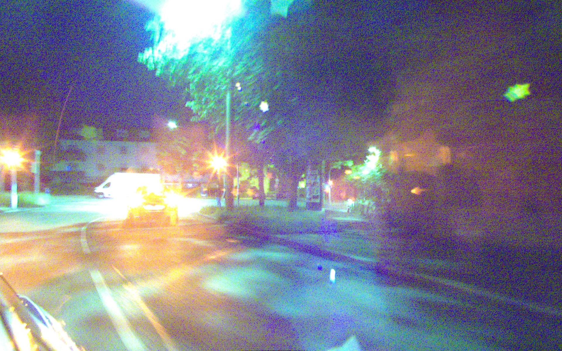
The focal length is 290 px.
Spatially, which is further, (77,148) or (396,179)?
(77,148)

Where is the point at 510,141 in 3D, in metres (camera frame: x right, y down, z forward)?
(5.45, -0.74, 6.81)

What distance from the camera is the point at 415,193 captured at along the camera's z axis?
483 inches

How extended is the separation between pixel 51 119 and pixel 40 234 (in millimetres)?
28598

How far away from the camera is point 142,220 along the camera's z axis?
996 cm

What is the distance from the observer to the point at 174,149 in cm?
3511

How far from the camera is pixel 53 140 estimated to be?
3266 centimetres

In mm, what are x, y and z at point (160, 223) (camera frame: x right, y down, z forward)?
(-4114, 1701, 10324)

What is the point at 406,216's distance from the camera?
12205mm

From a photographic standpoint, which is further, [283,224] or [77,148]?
[77,148]

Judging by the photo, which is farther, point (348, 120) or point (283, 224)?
point (348, 120)

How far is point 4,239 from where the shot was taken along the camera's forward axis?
8.07 metres

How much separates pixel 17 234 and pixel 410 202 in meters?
14.1

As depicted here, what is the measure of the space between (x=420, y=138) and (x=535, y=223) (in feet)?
10.8

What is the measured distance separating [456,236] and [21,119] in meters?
38.6

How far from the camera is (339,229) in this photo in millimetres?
11126

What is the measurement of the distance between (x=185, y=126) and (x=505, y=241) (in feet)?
109

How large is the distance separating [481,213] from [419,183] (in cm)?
360

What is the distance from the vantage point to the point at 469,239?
7996 millimetres

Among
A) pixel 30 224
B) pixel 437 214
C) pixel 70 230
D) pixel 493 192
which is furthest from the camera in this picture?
pixel 30 224

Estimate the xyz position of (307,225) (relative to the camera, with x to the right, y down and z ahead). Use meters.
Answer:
(1.11, 1.78, 10.50)

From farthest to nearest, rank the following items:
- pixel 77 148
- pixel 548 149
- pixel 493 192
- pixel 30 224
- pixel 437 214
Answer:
1. pixel 77 148
2. pixel 30 224
3. pixel 437 214
4. pixel 493 192
5. pixel 548 149

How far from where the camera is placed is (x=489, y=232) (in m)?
7.52
